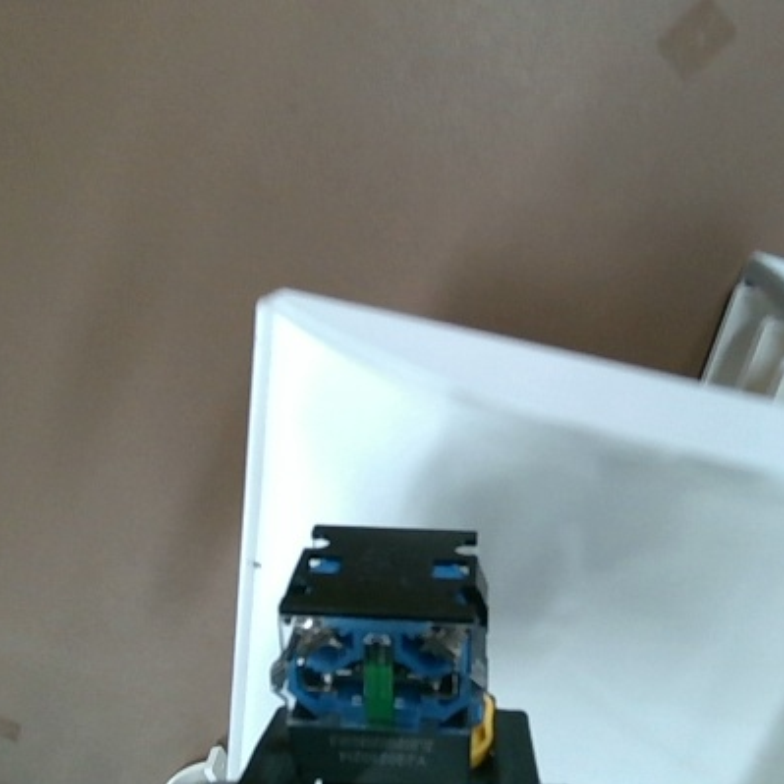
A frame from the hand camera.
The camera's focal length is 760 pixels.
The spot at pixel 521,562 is 216 millimeters above the work surface.
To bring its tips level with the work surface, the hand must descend 302 millimeters.
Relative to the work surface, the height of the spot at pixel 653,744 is 218 millimeters.
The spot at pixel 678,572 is 224 millimeters above the work surface.
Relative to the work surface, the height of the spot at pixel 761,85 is 0 millimeters.
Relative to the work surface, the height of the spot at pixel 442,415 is 219 millimeters.
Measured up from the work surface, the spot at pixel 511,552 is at 216 millimeters.
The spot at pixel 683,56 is 0 millimeters above the work surface.
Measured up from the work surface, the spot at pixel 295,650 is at 323 millimeters.
